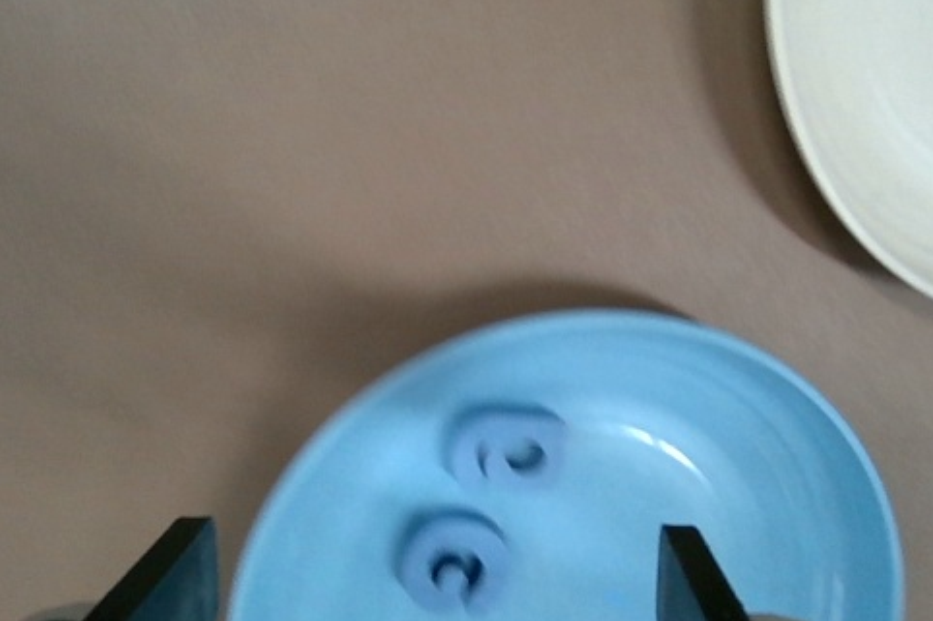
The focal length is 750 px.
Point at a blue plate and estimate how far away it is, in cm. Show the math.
Position in the image: (688, 430)
Edges: (258, 520), (893, 520)
Size in pixels = 893 - 258 = 635 px
Physical size: about 18.2 cm
Depth = focal length * physical size / size in pixels = 750 * 18.2 / 635 = 21.5 cm
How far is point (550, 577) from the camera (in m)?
0.233
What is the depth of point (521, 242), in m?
0.219
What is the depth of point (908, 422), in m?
0.247
